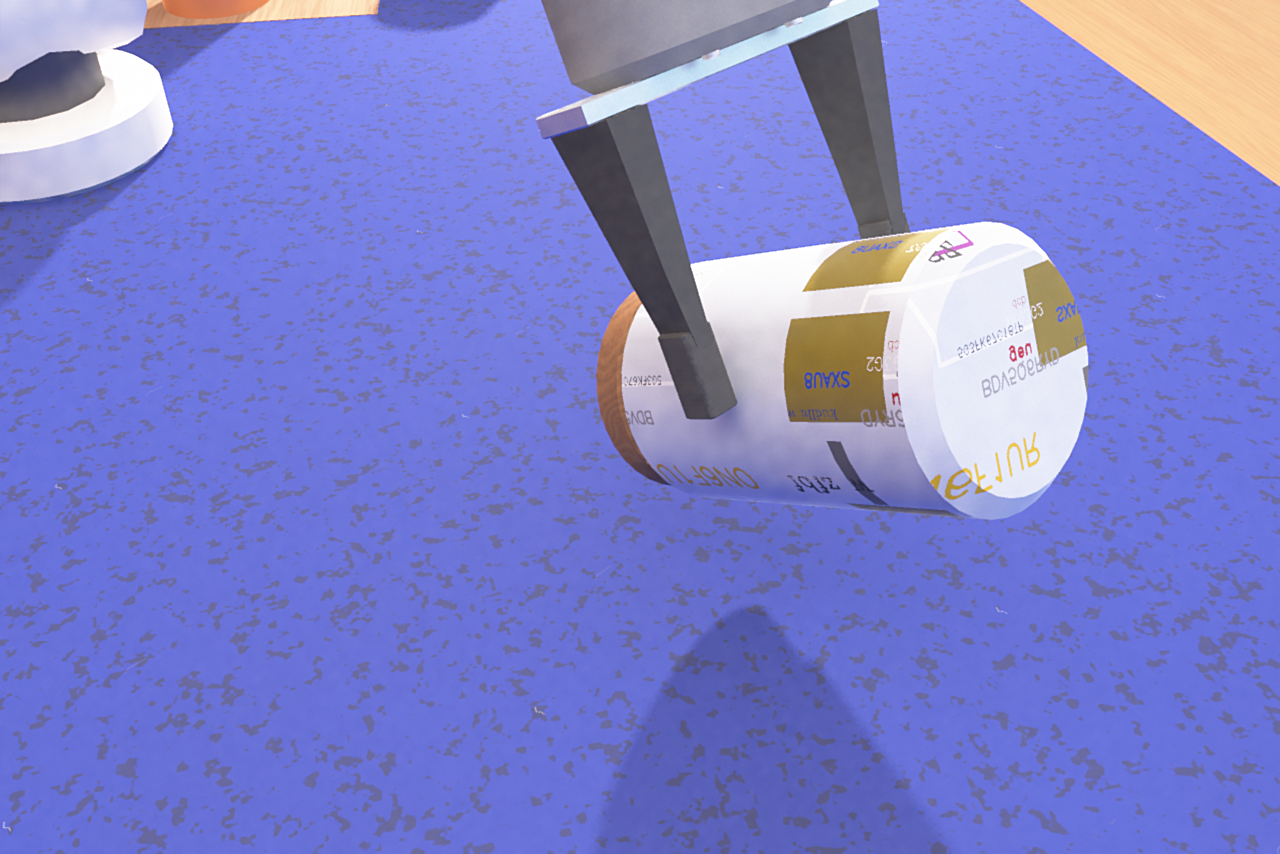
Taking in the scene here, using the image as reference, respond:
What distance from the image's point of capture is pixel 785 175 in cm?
68.7

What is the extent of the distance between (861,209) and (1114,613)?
0.526 feet

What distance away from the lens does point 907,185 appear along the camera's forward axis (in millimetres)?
674

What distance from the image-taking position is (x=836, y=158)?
40.7 cm

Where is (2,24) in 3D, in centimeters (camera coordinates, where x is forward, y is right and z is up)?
(63.8, -31.4, 19.9)

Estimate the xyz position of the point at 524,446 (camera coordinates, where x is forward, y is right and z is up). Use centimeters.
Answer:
(51.1, -4.6, -0.8)

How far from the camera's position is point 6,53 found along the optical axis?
0.648m

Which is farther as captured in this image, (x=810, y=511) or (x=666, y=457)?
(x=810, y=511)

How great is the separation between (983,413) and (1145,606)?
0.484ft

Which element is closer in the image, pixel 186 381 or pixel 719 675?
pixel 719 675

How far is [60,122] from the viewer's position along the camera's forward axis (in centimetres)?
68.0

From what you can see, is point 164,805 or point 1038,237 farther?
point 1038,237

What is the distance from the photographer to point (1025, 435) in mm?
342

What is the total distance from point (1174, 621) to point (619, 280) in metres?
0.291

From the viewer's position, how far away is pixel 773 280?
0.369 metres

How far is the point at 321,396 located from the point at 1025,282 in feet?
1.016

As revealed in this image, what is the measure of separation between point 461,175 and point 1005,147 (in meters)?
0.296

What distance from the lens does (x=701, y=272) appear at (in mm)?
405

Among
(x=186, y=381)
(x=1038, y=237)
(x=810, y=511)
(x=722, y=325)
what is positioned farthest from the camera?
(x=1038, y=237)

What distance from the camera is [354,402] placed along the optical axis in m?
0.537

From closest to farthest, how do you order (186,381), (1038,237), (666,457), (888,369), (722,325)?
1. (888,369)
2. (722,325)
3. (666,457)
4. (186,381)
5. (1038,237)

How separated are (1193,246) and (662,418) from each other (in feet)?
1.152

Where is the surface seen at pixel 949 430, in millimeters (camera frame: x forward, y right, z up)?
(322, 77, -1)
